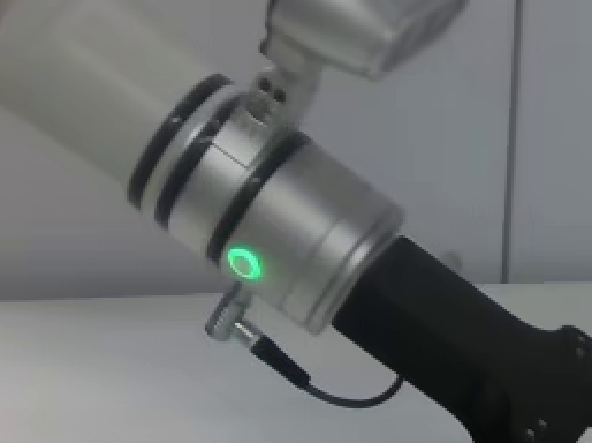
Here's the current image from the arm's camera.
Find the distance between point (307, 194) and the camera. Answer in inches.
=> It's 18.3 inches away.
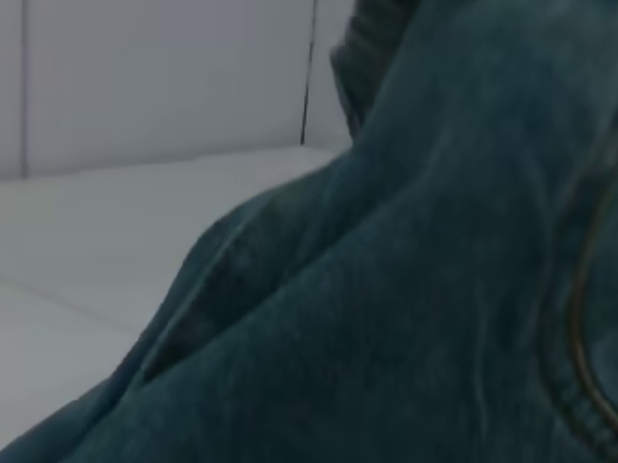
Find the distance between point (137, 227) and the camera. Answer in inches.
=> It's 33.2 inches away.
